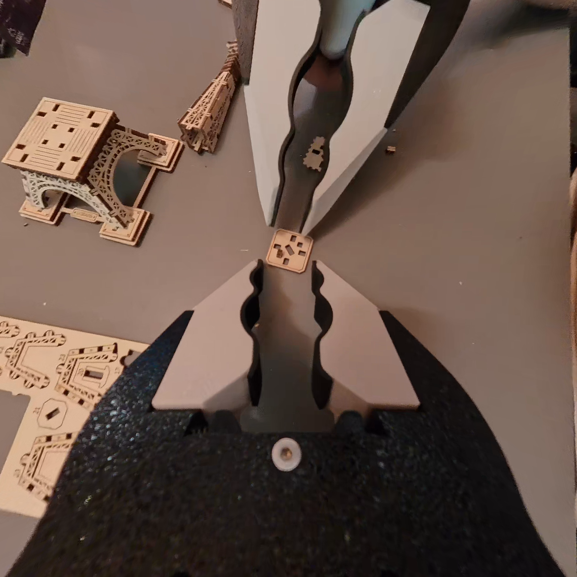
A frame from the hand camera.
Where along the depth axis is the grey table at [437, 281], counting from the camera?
15.1 cm

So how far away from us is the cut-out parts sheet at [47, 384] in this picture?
13.7 cm

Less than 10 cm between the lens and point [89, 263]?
no

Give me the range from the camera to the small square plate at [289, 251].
15.6 cm

